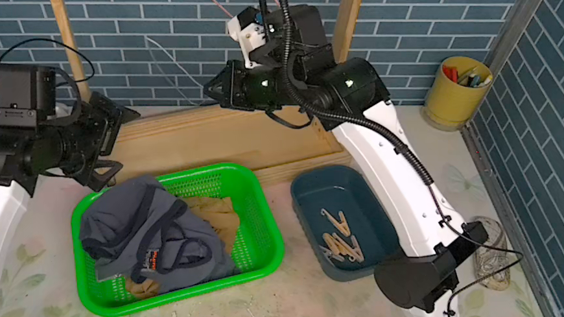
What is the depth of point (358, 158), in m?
0.560
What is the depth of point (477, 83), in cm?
111.8
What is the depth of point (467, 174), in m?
1.113
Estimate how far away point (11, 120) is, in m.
0.533
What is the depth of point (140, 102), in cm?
125.7
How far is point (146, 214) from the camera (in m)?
0.862
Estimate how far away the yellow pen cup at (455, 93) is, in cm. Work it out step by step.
Real size ≈ 13.1 cm
Endpoints: (431, 81), (479, 105)
Size in the image = sqrt((479 - 431)^2 + (105 - 81)^2) = 54 px
Focal length ≈ 480 px
Distance = focal length * real size / size in the image = 480 * 13.1 / 54 = 116.4 cm
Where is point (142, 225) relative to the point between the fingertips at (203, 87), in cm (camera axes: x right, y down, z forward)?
-11.2, 23.1, 8.3
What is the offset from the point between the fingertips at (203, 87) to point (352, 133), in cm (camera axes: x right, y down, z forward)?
17.8, 8.1, -21.5
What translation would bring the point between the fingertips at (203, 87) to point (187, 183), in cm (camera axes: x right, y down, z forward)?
-4.3, 16.6, 23.6
